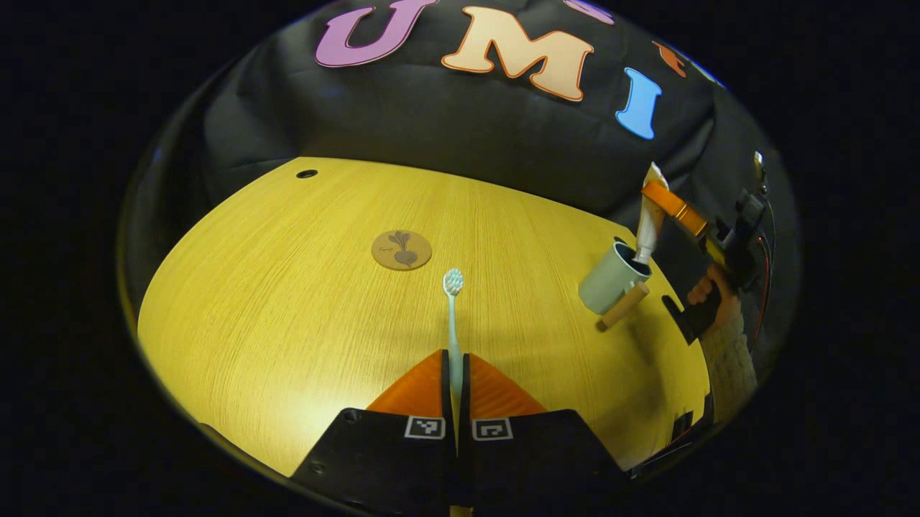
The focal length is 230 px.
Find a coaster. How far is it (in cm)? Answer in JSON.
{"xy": [401, 250], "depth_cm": 30.8}
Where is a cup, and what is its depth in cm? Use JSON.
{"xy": [612, 278], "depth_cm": 25.8}
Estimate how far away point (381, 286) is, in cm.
25.7
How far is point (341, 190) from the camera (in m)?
0.401
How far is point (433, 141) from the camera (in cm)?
48.8
